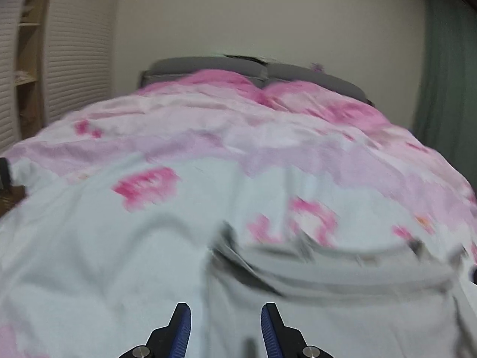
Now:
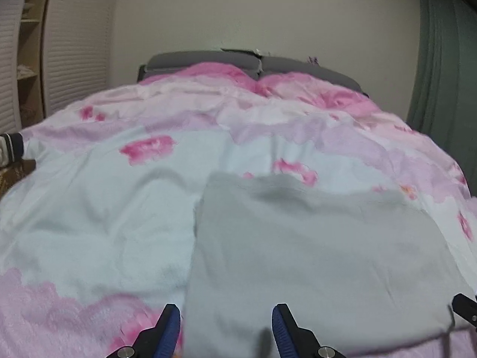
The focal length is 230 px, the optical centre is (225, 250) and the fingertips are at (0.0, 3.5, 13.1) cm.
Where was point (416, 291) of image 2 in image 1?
[430, 351]
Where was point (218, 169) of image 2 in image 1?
[228, 213]
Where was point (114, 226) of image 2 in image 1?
[111, 289]
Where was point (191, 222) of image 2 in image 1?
[200, 287]
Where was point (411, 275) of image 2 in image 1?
[427, 335]
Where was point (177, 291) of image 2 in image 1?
out of view
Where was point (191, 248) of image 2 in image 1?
[201, 322]
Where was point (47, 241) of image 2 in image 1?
[39, 300]
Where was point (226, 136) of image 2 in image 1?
[234, 165]
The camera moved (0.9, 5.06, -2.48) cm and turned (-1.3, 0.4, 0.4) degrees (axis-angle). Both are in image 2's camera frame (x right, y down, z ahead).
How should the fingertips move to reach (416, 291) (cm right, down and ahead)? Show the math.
Match in image 1: (430, 351)
Lens distortion: too large to triangulate
Depth by eye ≈ 16.5 cm
Right of the camera ≈ 18.7 cm
Down from the camera ≈ 4.0 cm
Offset = (right, down, depth) - fingertips = (18.7, 4.0, 16.5) - (0.0, 3.5, 13.1) = (18.7, 0.5, 3.4) cm
Would closing now pinch that exact spot? no
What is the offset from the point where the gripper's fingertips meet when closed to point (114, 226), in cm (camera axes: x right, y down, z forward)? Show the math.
Match in image 1: (111, 289)
Lens distortion: too large to triangulate
Depth by eye ≈ 19.5 cm
Right of the camera ≈ -10.3 cm
Down from the camera ≈ -2.3 cm
Offset = (right, down, depth) - fingertips = (-10.3, -2.3, 19.5) - (0.0, 3.5, 13.1) = (-10.3, -5.8, 6.4) cm
Would closing now pinch that exact spot? no
